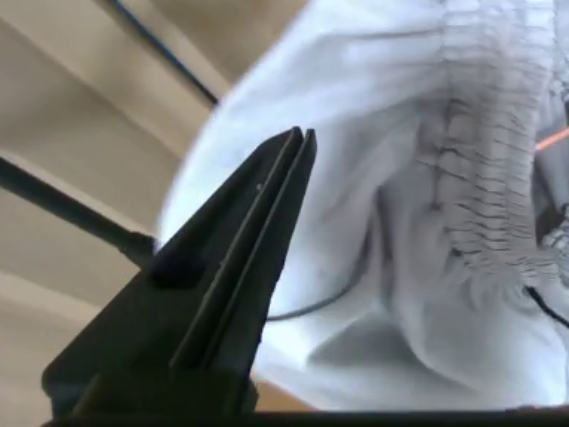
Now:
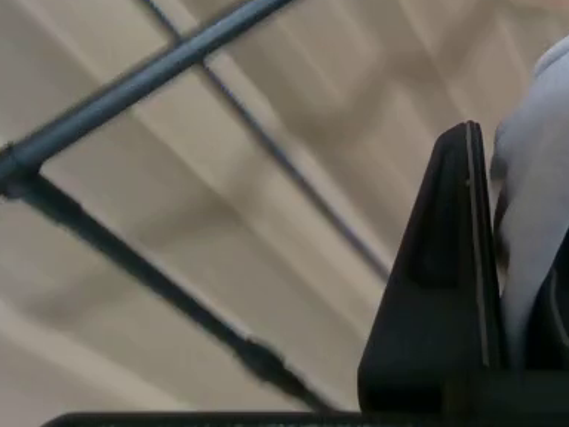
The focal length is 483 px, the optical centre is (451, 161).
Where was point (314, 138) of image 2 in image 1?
[194, 23]
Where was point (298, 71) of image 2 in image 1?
out of view
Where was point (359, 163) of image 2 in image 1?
[249, 52]
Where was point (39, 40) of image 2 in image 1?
out of view
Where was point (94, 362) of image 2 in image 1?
out of view
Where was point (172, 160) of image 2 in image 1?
[19, 44]
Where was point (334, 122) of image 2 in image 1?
[216, 5]
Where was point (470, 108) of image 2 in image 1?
out of view
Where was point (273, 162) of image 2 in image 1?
[147, 48]
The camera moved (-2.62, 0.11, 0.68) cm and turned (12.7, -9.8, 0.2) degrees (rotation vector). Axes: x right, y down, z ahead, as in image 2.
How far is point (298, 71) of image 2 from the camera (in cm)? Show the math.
In image 1: out of view, so can't triangulate
Depth by eye: about 67.6 cm
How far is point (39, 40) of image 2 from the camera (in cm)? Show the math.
In image 1: out of view, so can't triangulate
Depth by eye: about 55.8 cm
